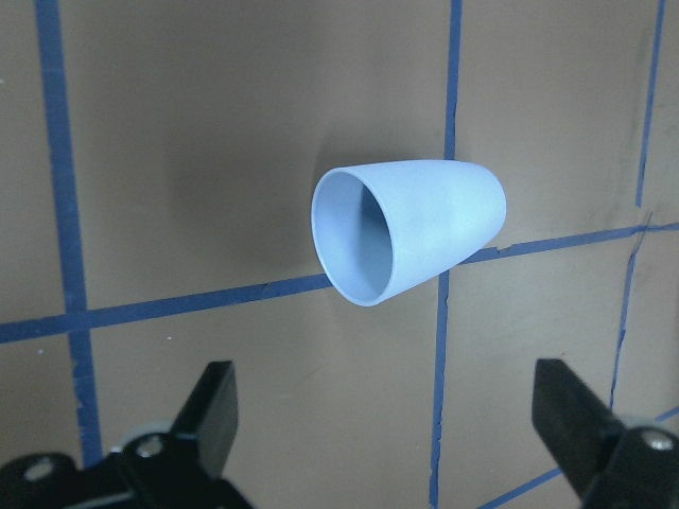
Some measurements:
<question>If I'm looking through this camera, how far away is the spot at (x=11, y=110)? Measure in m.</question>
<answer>0.224</answer>
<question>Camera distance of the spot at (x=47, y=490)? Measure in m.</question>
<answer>0.088</answer>
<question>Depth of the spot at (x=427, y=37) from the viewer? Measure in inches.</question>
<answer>12.9</answer>
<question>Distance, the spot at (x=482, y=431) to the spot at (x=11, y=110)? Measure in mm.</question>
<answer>402</answer>
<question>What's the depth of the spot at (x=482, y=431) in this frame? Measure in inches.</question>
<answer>16.8</answer>
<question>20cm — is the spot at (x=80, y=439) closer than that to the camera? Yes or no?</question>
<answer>No</answer>
